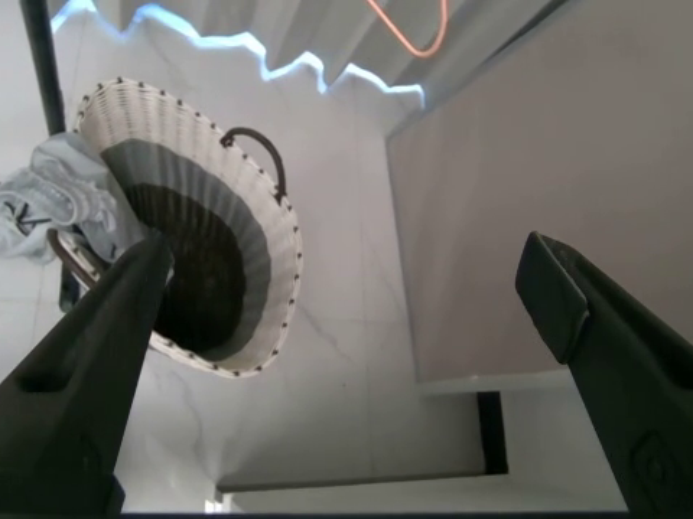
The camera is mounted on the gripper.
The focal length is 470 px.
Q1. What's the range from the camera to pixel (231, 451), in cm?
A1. around 107.5 cm

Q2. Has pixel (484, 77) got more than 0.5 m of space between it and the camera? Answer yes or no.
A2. yes

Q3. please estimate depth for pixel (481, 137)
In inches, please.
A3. around 48.0 in

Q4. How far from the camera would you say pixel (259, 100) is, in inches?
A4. around 53.8 in

